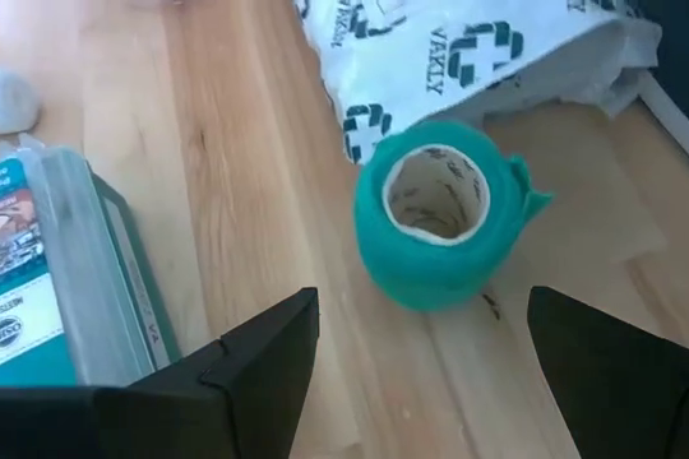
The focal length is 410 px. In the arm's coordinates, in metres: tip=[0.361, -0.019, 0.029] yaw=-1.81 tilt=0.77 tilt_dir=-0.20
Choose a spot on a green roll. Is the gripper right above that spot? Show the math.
Green roll: at (448, 199)
Spot straight below the gripper: (421, 333)
Offset right in the picture: about 0.008 m
Offset up in the picture: about 0.032 m
Picture right, in the arm's axes = (cos(yaw), sin(yaw)) = (cos(-1.81), sin(-1.81)) = (-0.237, -0.972)
Picture up, in the arm's axes = (-sin(yaw), cos(yaw)) = (0.972, -0.237)
Move = offset right * picture right + offset up * picture up = 0.008 * (-0.237, -0.972) + 0.032 * (0.972, -0.237) = (0.029, -0.015) m
New position = tip + move = (0.361, -0.019) + (0.029, -0.015) = (0.390, -0.034) m
Distance to move = sqrt(0.029^2 + (-0.015)^2) = 0.033 m
Lined up (within 0.02 m)? 0.033 >= 0.02, so no
